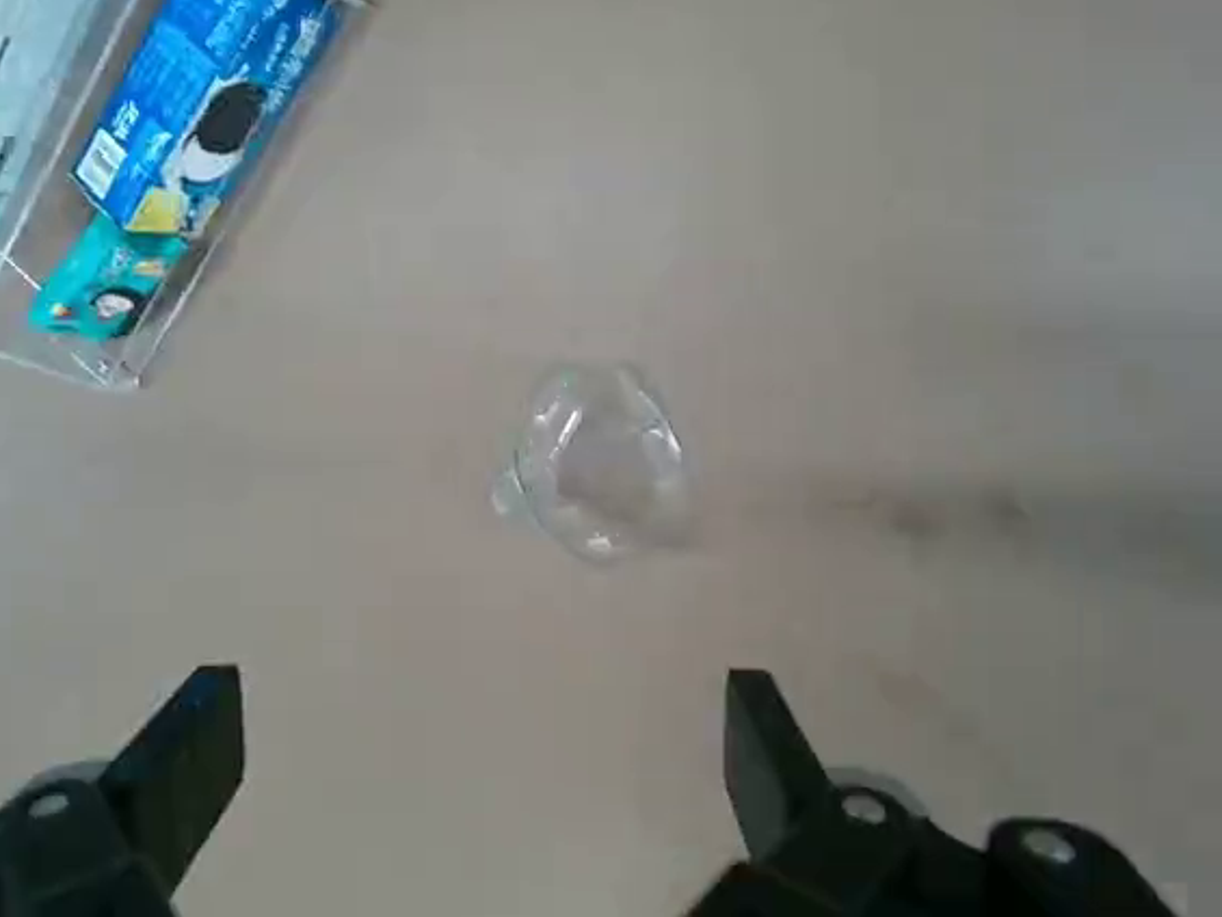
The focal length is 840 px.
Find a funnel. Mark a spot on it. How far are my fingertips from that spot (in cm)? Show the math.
Where the fingertips would meet: at (489, 682), depth: about 15.6 cm
Funnel: at (595, 461), depth: about 50.5 cm
Forward = object depth - fingertip depth = 50.5 - 15.6 = 34.9 cm
Right of the fingertips: about 4.6 cm
Down from the fingertips: about -2.0 cm
Total distance = sqrt(forward^2 + right^2 + down^2) = sqrt(34.9^2 + 4.6^2 + (-2.0)^2) = 35.3 cm
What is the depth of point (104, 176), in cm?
50.0
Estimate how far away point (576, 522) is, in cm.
51.5
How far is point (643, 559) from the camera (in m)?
0.505
